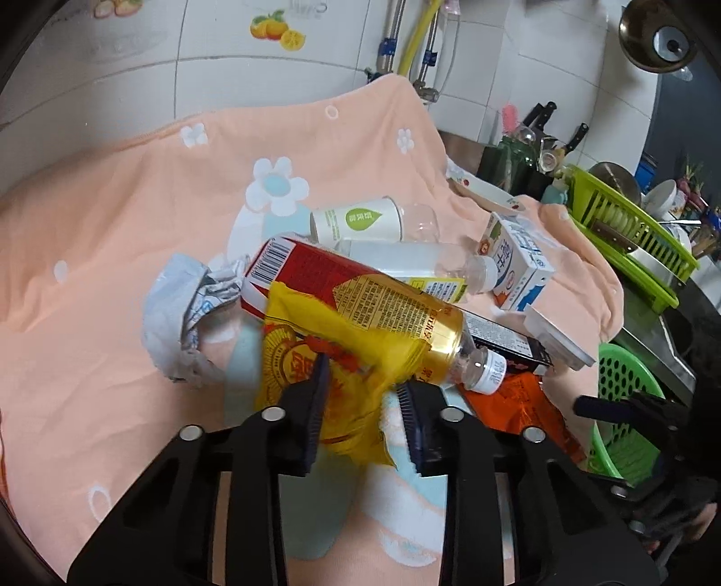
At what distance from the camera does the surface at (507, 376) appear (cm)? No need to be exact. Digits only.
19
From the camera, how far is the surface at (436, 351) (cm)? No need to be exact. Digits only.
15
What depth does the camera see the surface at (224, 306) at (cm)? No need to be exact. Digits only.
16
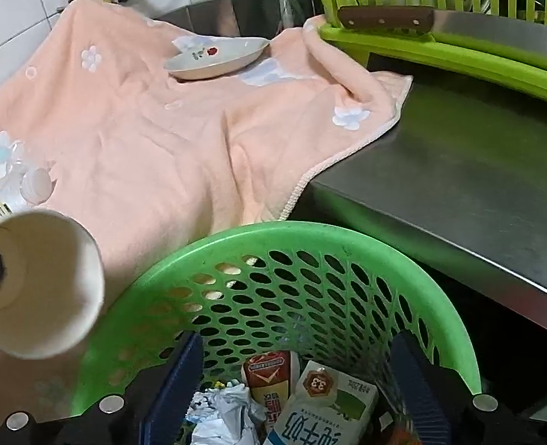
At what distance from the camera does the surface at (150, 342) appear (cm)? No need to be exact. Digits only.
28
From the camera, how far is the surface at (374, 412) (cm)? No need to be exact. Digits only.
27
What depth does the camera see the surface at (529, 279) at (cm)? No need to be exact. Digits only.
16
